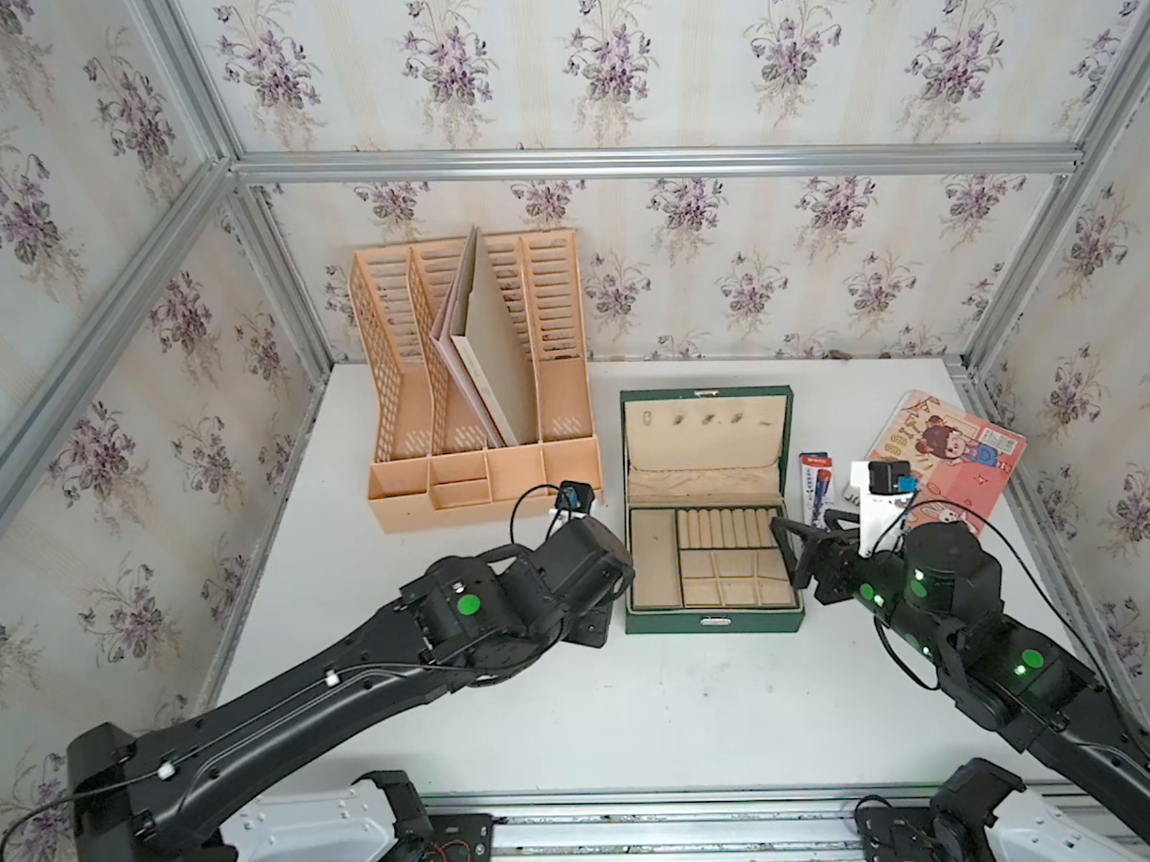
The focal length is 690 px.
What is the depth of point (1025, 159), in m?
0.962
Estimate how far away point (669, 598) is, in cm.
89.7
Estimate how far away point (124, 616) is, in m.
0.784
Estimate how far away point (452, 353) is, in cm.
85.2
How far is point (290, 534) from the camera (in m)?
1.019
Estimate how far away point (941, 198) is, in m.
1.047
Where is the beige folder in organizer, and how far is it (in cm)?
(485, 344), 101.1 cm
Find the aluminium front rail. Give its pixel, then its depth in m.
(599, 845), 0.762 m
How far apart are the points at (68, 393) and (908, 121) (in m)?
1.056
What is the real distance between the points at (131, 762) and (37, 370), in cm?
47.2
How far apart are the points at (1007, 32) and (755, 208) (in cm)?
38.1
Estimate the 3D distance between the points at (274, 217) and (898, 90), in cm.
92.0
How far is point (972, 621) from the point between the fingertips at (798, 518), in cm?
23.0
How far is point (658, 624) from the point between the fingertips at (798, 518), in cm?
25.5
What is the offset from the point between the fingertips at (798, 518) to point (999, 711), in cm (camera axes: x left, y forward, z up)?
-9.7, -22.3, -11.7
